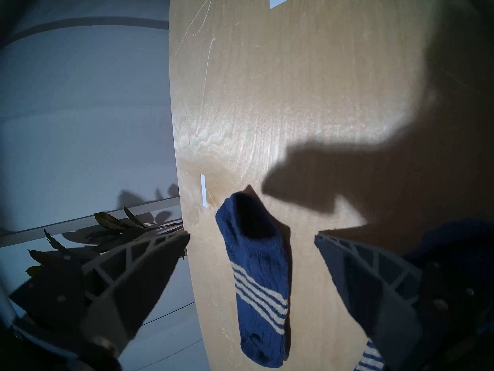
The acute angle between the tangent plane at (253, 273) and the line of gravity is 75°.
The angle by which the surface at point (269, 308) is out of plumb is 77°.
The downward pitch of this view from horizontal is 35°.
